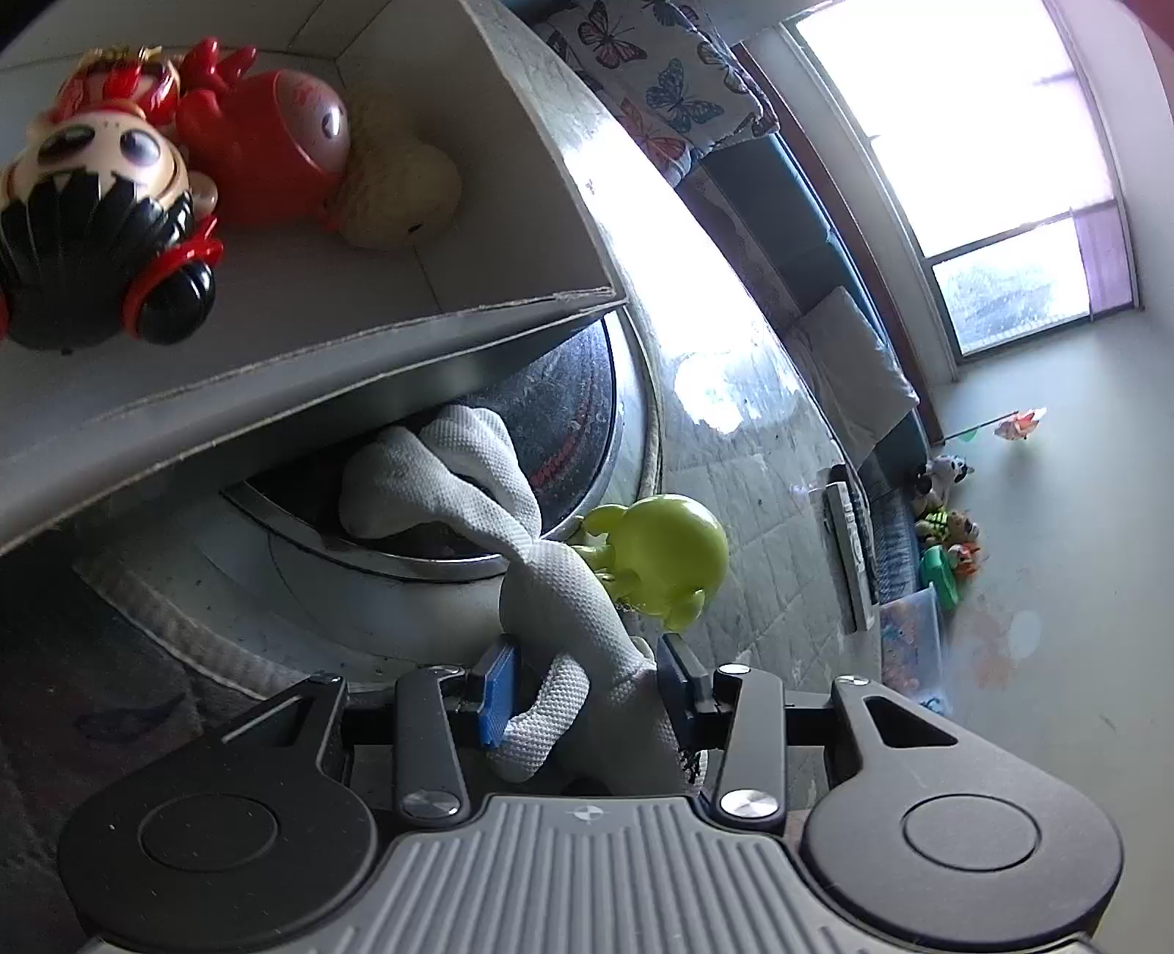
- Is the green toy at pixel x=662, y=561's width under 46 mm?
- nope
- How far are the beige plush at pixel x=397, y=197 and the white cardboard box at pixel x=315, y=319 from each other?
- 44 mm
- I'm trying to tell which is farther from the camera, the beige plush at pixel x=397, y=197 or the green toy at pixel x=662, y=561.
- the green toy
